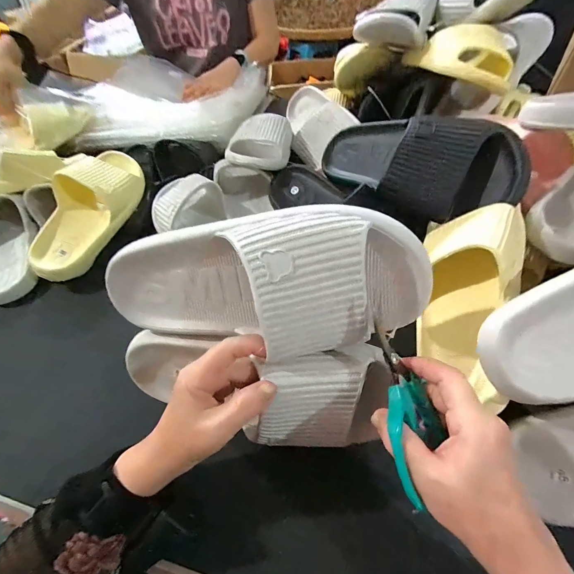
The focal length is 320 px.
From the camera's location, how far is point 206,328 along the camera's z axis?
30.3cm

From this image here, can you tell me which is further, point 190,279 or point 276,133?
point 276,133

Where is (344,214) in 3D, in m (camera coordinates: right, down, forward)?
(0.043, -0.053, 0.248)

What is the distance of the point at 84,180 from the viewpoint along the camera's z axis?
1.619ft

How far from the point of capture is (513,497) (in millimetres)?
183

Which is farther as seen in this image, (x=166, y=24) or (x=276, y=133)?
(x=166, y=24)

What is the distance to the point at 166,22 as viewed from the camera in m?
0.937

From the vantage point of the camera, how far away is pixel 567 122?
406 mm

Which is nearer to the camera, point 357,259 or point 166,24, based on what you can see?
point 357,259

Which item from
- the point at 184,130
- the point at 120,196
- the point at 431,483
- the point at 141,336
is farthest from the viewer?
the point at 184,130

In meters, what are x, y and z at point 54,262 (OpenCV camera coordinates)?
(-0.349, -0.033, 0.472)

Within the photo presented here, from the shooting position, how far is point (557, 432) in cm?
27.8

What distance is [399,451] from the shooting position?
0.656 feet

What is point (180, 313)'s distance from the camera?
0.987ft

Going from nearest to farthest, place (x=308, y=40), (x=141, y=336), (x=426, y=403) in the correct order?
(x=426, y=403), (x=141, y=336), (x=308, y=40)

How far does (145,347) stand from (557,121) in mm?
543

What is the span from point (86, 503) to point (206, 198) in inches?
17.68

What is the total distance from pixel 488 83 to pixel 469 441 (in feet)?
1.715

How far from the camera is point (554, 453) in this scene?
0.898 feet

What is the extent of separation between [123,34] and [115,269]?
217.0cm

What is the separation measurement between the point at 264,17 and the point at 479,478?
1.234 metres

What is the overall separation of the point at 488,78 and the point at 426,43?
0.109m

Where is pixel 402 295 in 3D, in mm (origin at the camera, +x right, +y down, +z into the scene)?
(95, 9, 265)
